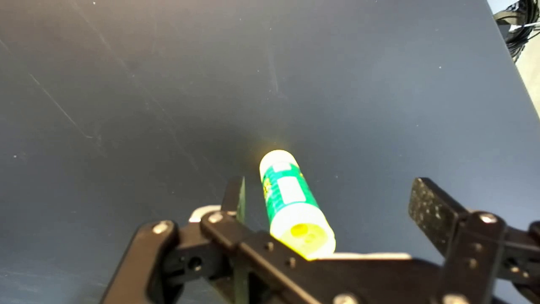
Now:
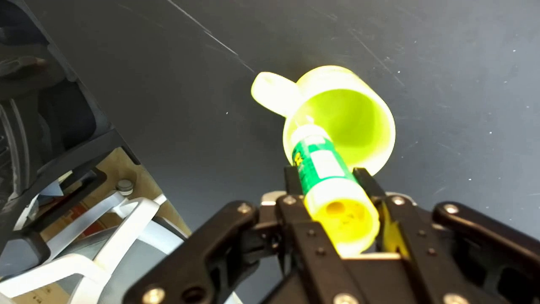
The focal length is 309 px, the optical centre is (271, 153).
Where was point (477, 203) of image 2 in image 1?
out of view
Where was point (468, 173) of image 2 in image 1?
out of view
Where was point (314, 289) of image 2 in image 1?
on the gripper
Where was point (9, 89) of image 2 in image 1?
out of view
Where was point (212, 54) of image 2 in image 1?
out of view
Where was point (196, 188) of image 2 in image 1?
out of view
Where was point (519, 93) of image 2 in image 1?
out of view
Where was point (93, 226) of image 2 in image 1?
out of view
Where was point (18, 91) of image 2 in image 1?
out of view
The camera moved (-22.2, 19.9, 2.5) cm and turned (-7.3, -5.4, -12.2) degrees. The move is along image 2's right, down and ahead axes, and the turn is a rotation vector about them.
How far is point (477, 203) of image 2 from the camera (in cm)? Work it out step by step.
Same point in image 1: out of view, so can't triangulate
Estimated depth ≈ 35.8 cm
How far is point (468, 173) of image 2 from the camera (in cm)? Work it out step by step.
Same point in image 1: out of view, so can't triangulate
Estimated depth ≈ 34.3 cm
